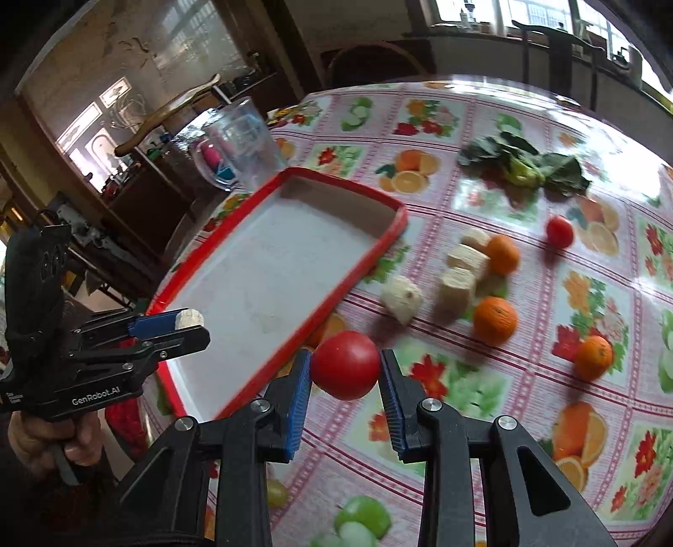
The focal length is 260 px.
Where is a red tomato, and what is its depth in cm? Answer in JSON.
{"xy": [345, 364], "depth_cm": 10.3}
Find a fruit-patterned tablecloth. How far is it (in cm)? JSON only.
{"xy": [483, 391], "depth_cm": 16.0}
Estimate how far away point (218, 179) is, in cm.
34.4
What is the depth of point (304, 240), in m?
0.288
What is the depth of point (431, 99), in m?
0.317
